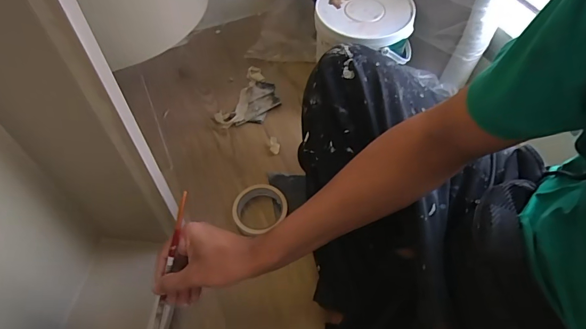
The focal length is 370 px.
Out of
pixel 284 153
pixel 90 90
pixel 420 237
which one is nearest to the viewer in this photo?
pixel 90 90

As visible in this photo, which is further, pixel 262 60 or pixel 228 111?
pixel 262 60

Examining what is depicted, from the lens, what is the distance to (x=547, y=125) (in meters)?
0.29

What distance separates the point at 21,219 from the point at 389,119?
49.7 centimetres

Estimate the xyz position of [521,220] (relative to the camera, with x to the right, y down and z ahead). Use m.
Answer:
(0.259, 0.064, 0.418)

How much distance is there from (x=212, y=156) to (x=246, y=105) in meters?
0.14

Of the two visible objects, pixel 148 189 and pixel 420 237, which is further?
pixel 420 237

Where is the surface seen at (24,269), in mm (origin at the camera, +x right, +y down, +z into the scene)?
(-346, 136, 475)

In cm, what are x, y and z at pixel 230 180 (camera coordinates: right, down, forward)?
(-12.0, 3.0, 70.7)

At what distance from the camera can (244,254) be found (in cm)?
41.1

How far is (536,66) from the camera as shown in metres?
0.27

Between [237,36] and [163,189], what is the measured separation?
55.0cm

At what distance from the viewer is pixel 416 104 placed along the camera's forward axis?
0.52 metres

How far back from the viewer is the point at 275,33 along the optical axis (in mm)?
862

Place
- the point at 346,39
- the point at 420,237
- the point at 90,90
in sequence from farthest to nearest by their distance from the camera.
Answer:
the point at 346,39 → the point at 420,237 → the point at 90,90

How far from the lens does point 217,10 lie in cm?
95.5

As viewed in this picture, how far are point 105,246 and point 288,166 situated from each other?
349 mm

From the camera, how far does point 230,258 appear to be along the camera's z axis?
41.0cm

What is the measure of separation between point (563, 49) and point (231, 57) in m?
0.73

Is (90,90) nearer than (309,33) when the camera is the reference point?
Yes

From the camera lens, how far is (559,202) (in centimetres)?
40.7

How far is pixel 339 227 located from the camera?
0.42 meters
